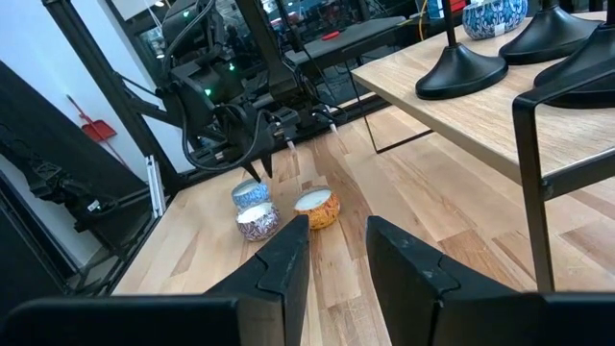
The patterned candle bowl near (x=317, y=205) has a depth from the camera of 39.9 centimeters.
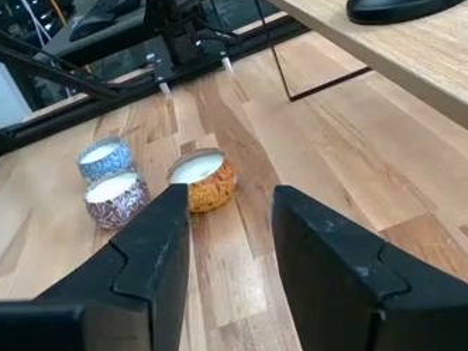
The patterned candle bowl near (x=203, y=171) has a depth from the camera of 41.0 centimeters.
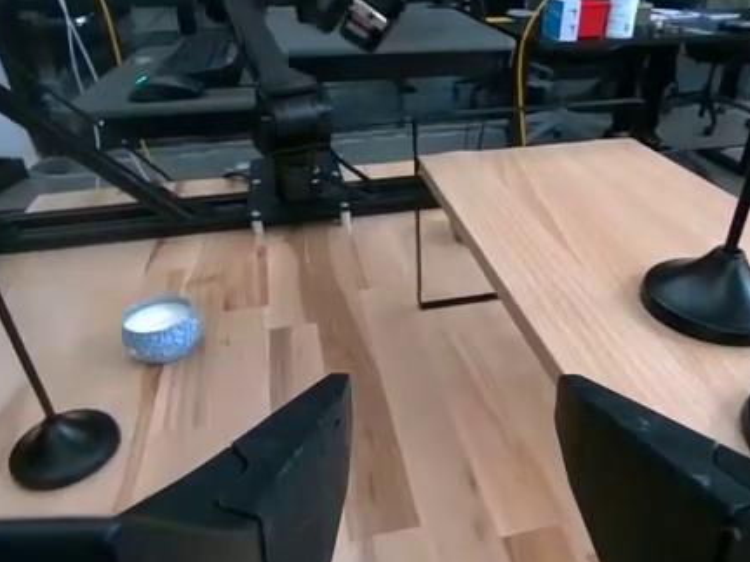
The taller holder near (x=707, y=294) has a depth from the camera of 26.2 centimeters.
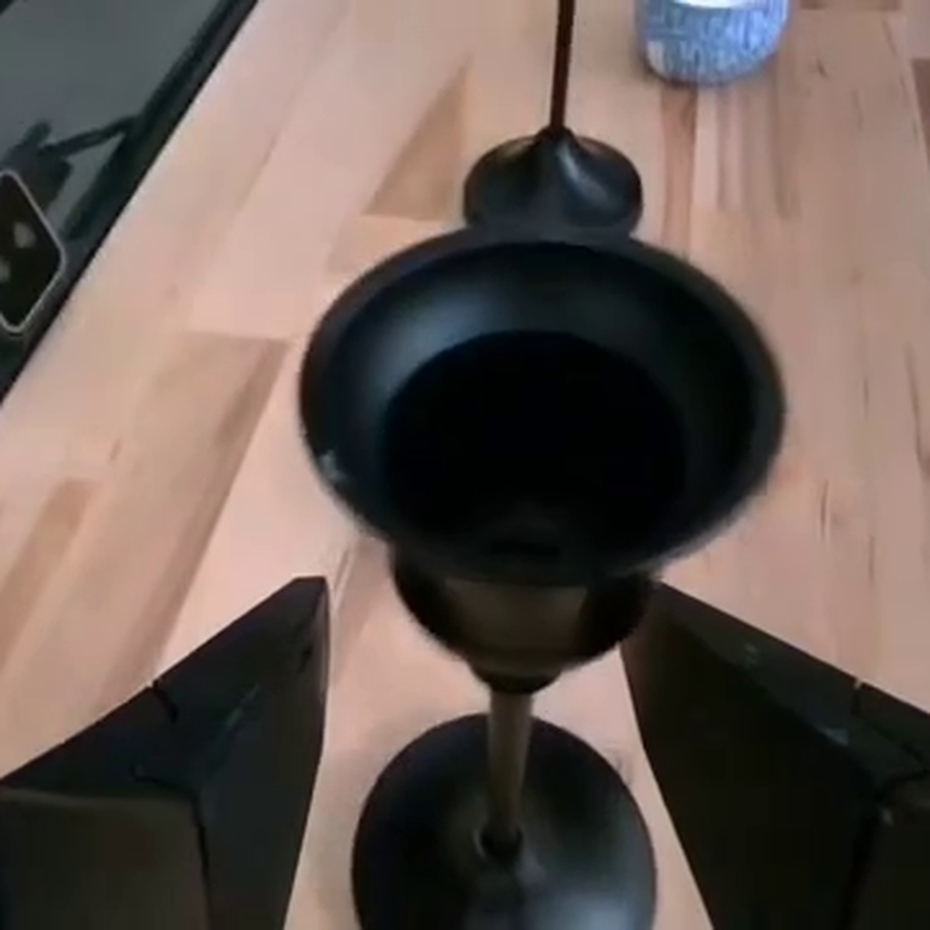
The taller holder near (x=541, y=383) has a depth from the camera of 8.7 centimeters.
